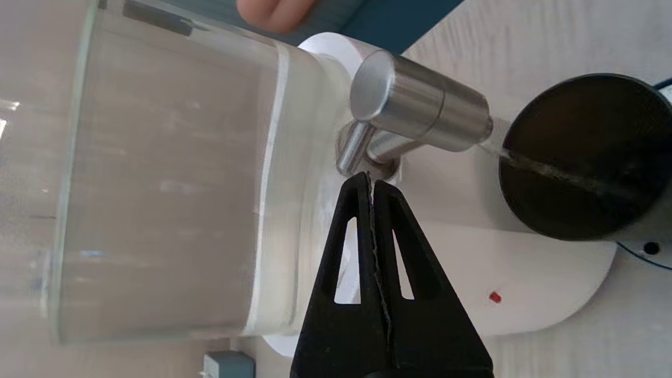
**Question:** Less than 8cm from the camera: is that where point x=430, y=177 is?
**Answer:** no

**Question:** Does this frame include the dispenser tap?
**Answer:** yes

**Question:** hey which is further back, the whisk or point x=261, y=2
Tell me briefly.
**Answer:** I'd need a view that shows the whisk, and this one doesn't.

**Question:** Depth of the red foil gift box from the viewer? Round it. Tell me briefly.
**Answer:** I don't see a red foil gift box.

